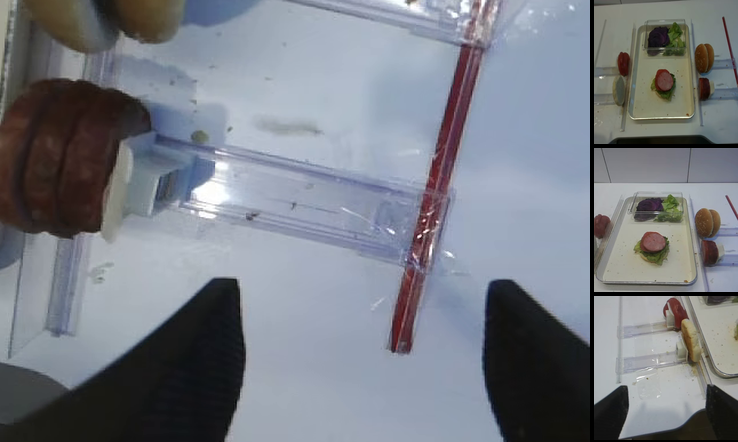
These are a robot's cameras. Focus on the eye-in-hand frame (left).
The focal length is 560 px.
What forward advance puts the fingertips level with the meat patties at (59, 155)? around 9.6 cm
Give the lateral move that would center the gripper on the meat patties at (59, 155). left 11.2 cm
